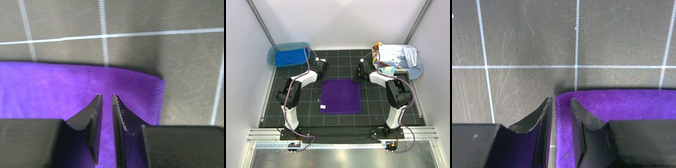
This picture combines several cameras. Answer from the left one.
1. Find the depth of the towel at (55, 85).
19.8 cm
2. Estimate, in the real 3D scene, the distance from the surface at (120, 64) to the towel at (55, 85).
9.7 cm
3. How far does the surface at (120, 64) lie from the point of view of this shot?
15.5 cm
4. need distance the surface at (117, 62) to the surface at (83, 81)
5.0 cm
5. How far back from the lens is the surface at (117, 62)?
15.5 cm
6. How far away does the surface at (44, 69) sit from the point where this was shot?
19.5 cm
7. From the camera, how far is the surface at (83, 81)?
17.8 cm
